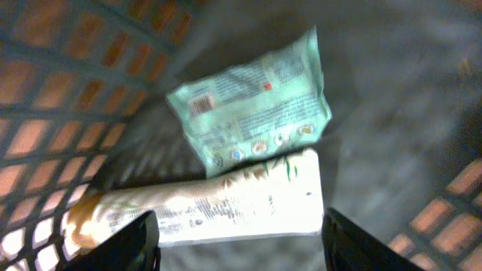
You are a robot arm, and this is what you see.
Q: Estimate the pale green printed pouch's real width, not how big it looks in the image. Reply in plain English.
A: About 7.3cm, judging by the image.
Q: Distance of the pale green printed pouch from the lens? Reply in plain English.
A: The pale green printed pouch sits about 18.4cm away.
Q: How long is the pale green printed pouch, measured along its longest visible side? Reply in plain English.
A: Estimated 11.9cm.
Q: How far away does the barcode seen at (201, 105) sit from the point where this was shot? Reply in plain English.
A: Maybe 19.7cm.
